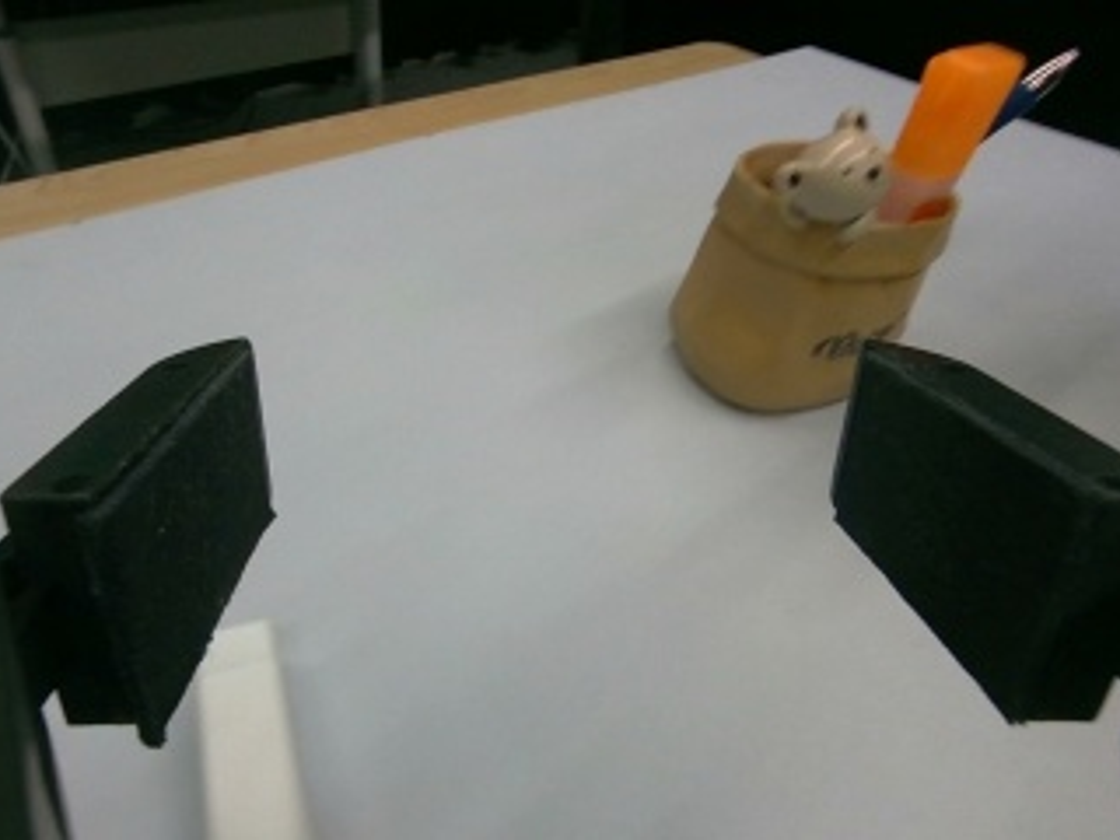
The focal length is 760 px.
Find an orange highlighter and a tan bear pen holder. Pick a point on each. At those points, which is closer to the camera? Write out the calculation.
Orange highlighter: at (971, 75), depth: about 21.9 cm
Tan bear pen holder: at (796, 288), depth: about 25.1 cm
Comparison: 21.9 < 25.1
Answer: orange highlighter
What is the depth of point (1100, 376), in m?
0.32
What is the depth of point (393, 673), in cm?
20.0
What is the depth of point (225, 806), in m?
0.15
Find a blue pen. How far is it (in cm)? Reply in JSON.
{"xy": [1044, 78], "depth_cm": 25.1}
